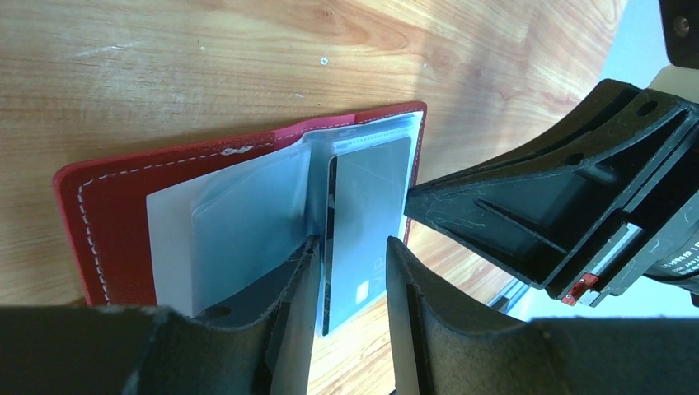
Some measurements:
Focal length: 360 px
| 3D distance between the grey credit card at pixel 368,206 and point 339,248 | 2.3 cm |
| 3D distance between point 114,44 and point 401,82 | 11.8 cm |
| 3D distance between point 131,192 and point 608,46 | 61.3 cm |
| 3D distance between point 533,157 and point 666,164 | 5.0 cm |
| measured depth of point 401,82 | 16.9 cm |
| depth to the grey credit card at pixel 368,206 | 15.9 cm |
